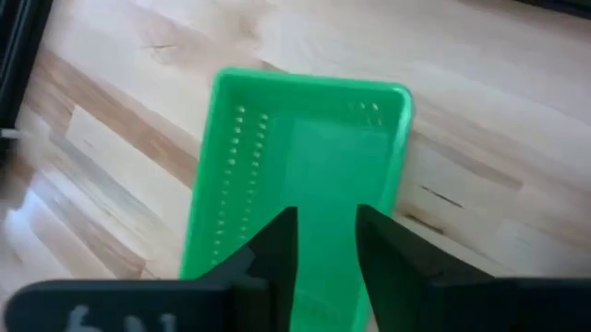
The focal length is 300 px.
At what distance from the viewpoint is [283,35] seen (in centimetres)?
24.8

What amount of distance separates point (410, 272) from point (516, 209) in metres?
0.164

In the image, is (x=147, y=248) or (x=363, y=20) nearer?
(x=363, y=20)

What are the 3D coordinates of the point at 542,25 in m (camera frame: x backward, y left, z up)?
(-0.180, -0.150, 0.087)

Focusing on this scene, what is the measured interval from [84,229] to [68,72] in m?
0.192

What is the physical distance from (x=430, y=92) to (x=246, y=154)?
13.8 cm

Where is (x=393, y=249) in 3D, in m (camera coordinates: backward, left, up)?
(-0.071, -0.023, -0.020)

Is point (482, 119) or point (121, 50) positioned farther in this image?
point (121, 50)

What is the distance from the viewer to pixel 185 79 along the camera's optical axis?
0.944ft

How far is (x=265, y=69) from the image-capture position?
25.4cm

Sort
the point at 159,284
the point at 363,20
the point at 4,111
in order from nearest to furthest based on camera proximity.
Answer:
the point at 159,284, the point at 363,20, the point at 4,111

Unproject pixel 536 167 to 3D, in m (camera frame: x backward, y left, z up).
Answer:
(-0.180, -0.146, 0.000)

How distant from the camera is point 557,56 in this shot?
17.7 centimetres

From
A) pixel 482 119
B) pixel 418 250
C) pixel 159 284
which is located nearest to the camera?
pixel 159 284

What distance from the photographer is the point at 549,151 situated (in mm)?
177

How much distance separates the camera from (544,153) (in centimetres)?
17.8

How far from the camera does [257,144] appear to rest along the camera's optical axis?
23.2cm

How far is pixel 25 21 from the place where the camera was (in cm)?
39.1

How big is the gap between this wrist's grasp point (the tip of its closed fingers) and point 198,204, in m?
0.118

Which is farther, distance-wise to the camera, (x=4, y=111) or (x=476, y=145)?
(x=4, y=111)

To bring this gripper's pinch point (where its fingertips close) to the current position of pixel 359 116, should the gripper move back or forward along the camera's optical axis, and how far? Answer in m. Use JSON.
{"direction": "forward", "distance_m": 0.094}

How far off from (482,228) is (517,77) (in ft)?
0.318

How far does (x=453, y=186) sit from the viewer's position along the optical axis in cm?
19.6

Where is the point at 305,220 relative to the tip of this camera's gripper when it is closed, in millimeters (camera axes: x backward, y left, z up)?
(-123, 4, -23)

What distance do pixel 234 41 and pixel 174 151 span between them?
0.119 meters

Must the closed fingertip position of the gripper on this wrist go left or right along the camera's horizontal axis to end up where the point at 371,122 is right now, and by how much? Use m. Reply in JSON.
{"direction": "right", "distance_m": 0.041}

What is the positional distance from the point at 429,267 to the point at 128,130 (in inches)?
13.09
